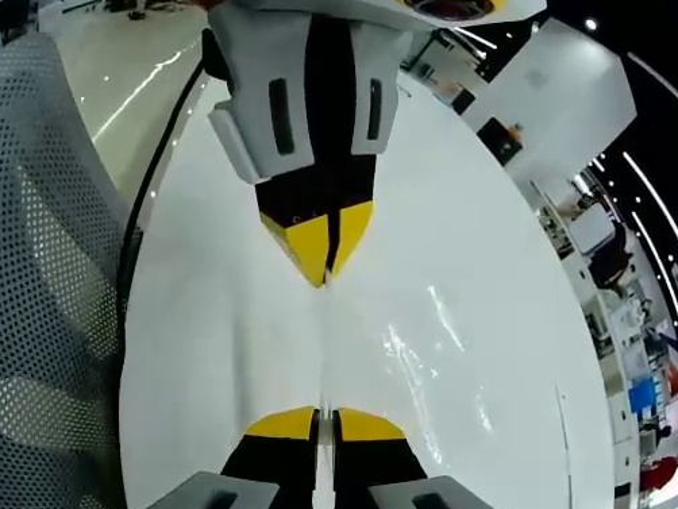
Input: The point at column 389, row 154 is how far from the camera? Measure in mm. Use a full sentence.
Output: In camera coordinates, the point at column 389, row 154 has a depth of 469 mm.
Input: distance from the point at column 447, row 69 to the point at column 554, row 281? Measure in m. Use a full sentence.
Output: The segment joining the point at column 447, row 69 and the point at column 554, row 281 has a length of 5.231 m.
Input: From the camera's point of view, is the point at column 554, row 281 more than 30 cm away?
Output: Yes
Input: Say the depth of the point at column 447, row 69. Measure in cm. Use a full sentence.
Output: The point at column 447, row 69 appears at a camera distance of 422.7 cm.
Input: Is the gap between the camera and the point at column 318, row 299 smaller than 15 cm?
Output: No
